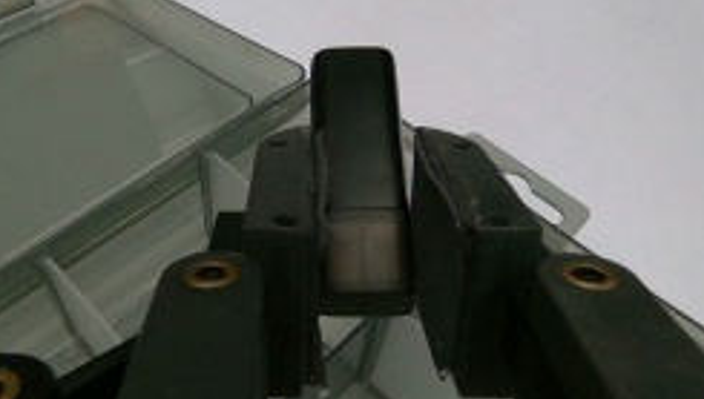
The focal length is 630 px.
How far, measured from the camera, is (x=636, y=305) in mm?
67

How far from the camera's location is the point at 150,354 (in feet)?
0.191

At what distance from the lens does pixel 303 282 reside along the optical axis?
0.260 feet

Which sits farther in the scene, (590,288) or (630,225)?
(630,225)

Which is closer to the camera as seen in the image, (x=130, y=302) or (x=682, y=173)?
(x=130, y=302)

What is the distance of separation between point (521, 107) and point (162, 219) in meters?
0.146

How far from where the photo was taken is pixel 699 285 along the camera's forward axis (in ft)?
0.678

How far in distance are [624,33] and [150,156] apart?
220mm

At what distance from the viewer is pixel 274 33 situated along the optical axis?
0.855 ft

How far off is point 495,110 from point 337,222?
0.154 m

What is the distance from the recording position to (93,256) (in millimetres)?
177

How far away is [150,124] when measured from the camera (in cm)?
21.3

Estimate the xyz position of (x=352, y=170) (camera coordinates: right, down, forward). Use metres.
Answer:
(0.000, -0.006, 0.121)

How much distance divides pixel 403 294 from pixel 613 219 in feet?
0.464

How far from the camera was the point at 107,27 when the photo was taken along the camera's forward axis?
0.790ft

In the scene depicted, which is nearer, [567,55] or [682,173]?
[682,173]

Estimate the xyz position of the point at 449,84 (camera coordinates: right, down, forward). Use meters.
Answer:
(0.039, -0.047, 0.254)

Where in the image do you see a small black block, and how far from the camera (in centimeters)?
(360, 173), 12.0 centimeters
